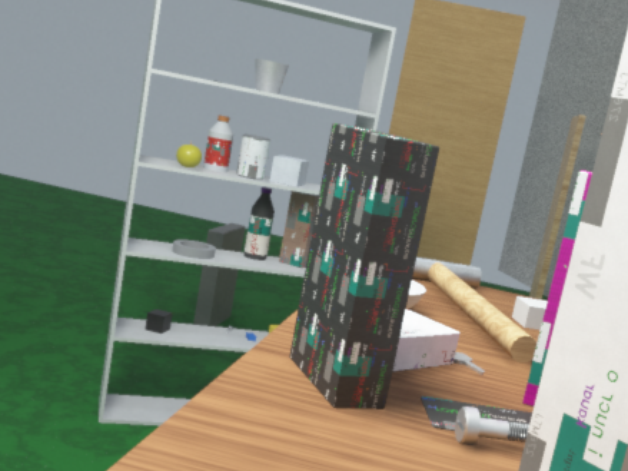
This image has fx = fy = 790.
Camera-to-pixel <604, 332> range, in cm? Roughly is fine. 40 cm.
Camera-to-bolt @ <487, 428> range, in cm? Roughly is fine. 47 cm.
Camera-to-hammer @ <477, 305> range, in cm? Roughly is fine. 77 cm.
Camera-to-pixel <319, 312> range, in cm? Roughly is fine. 54 cm.
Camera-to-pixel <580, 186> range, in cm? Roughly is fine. 54 cm.
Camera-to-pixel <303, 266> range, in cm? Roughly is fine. 225 cm.
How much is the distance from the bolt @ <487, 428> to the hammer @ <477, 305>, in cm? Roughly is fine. 31 cm.
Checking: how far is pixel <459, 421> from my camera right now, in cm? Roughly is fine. 48 cm.
